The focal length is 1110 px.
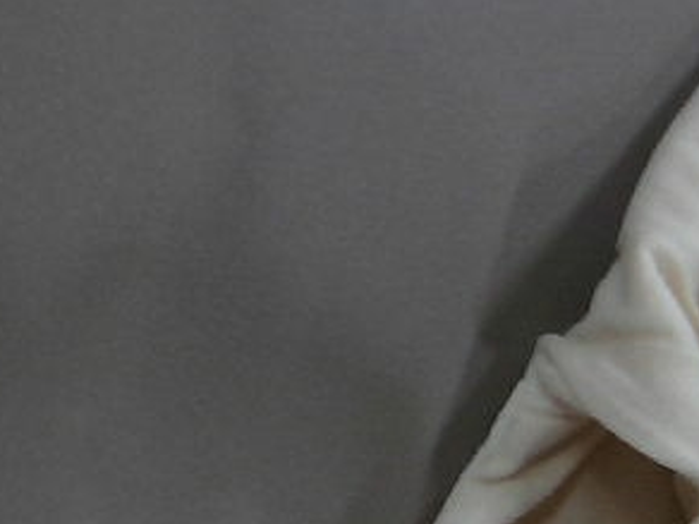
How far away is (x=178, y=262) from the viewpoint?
0.488 ft

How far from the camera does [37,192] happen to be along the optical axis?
0.460 feet

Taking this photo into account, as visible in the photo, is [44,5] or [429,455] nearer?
[44,5]

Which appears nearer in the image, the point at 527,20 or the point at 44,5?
the point at 44,5

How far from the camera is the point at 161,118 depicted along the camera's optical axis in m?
0.146

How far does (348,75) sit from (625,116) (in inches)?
1.91

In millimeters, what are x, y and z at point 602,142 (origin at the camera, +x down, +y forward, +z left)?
(-19, 177, -39)

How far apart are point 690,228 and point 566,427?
34 millimetres

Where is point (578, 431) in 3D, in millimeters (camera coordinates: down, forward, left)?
(25, 166, -33)

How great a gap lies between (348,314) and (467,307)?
0.020 meters

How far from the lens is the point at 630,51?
178mm

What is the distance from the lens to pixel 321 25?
0.155 meters

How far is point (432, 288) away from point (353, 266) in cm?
1.3

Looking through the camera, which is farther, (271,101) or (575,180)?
(575,180)

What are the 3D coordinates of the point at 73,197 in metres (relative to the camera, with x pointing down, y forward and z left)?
(-0.008, 0.142, 0.036)

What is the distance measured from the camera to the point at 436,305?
16.6 cm

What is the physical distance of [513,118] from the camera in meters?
0.170

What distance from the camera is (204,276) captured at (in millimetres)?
150

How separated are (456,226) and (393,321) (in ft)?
0.057

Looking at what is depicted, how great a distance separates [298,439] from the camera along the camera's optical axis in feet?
0.517

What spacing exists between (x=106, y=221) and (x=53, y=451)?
0.031 m
